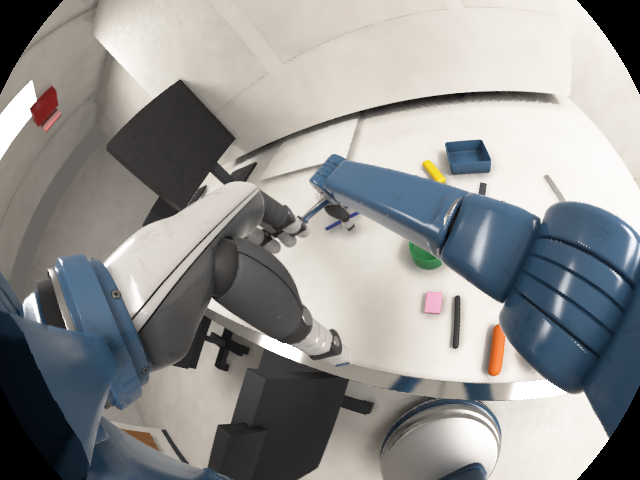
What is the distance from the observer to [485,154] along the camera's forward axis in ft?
1.637

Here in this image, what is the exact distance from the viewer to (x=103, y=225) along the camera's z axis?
9.099 ft

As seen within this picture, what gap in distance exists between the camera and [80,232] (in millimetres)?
2291

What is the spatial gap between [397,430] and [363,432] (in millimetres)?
337

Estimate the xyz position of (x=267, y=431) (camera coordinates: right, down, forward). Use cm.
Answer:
(-11.6, 42.2, 32.1)

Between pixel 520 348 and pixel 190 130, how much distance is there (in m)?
1.512

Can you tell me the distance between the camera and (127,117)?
1.631 m

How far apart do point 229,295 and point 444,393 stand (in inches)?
18.12

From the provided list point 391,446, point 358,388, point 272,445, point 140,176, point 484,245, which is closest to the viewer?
point 484,245

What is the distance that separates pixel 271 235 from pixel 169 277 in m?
0.209

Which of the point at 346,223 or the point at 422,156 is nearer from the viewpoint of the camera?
the point at 346,223

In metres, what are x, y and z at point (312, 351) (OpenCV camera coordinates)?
(-0.006, 0.086, 0.148)

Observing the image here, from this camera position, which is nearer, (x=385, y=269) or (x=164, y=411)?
(x=385, y=269)

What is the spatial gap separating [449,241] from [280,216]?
0.165 m

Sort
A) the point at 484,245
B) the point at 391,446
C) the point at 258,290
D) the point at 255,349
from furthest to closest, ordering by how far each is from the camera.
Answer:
1. the point at 255,349
2. the point at 391,446
3. the point at 484,245
4. the point at 258,290

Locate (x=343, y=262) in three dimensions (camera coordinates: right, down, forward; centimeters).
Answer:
(6.8, 6.5, 60.8)

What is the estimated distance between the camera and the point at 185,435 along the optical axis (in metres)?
1.262

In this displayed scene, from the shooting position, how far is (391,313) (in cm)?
46.2

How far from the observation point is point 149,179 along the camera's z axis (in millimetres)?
841

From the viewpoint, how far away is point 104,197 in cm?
275.4

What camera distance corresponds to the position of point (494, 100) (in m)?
0.611

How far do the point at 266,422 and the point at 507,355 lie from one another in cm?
52.7

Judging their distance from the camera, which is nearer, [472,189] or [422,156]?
[472,189]
